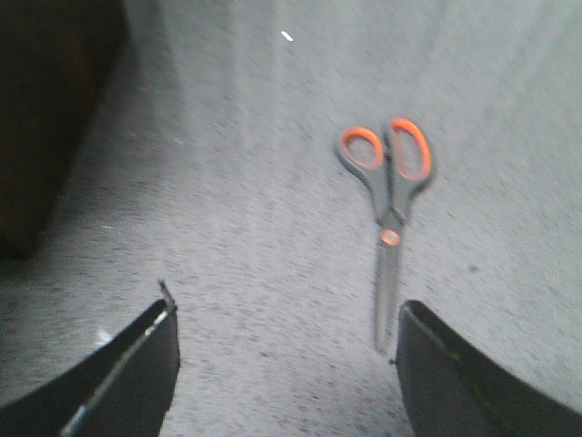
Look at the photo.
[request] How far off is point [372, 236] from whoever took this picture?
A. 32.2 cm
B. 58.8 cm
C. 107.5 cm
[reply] A
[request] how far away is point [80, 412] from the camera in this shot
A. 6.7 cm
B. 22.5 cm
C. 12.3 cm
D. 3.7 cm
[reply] A
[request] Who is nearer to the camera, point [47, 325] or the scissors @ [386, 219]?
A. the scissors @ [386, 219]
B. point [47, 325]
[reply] B
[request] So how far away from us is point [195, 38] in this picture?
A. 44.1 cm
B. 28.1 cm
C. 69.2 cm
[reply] A
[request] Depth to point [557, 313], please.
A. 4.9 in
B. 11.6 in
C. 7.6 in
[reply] B
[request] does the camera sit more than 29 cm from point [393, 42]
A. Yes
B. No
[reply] A
